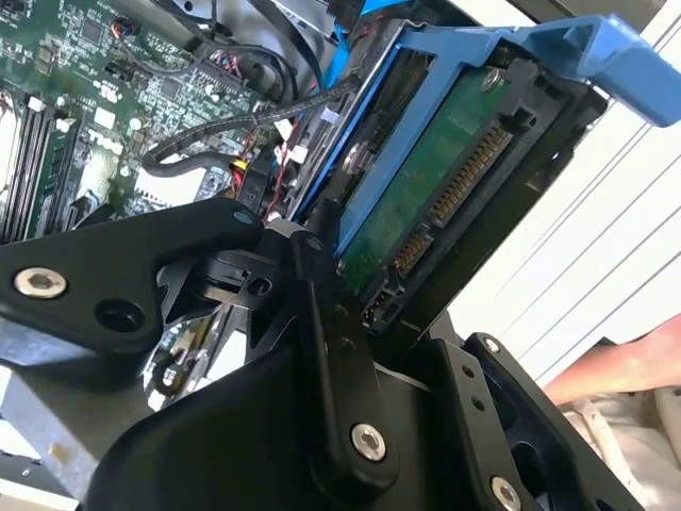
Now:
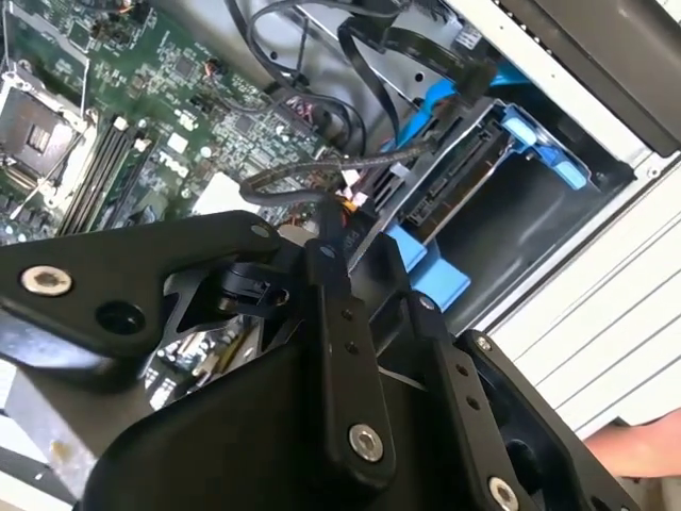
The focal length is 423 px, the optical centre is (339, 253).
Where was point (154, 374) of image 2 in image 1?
hidden
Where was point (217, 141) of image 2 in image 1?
[146, 110]
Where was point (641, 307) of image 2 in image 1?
[614, 228]
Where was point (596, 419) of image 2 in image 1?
[580, 345]
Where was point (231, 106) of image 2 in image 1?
[152, 70]
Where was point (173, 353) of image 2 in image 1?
hidden
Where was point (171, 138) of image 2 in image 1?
[97, 114]
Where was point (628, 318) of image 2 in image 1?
[602, 241]
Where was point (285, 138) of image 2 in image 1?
[216, 98]
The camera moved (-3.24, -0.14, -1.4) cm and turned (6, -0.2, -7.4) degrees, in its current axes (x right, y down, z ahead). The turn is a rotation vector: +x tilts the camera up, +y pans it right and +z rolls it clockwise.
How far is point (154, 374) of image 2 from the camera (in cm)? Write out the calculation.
In image 1: hidden, so can't triangulate
Estimated depth ≈ 41.8 cm
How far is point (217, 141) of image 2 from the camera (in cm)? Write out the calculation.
In image 1: (146, 110)
Lens distortion: small
Without the rotation = (146, 110) rotated by (-6, 0.2, 7.4) degrees = (170, 135)
Shift in x = 170 - 217 = -47 px
Pixels from centre = 170 - 339 = -169 px
Depth = (focal length · move right - pixels from centre · move ahead) / shift = (423 · (-3.24) - (-169) · (-1.4)) / (-47) = (-1370.52 - 236.6) / (-47) = -1607.12 / (-47) = 34.2 cm
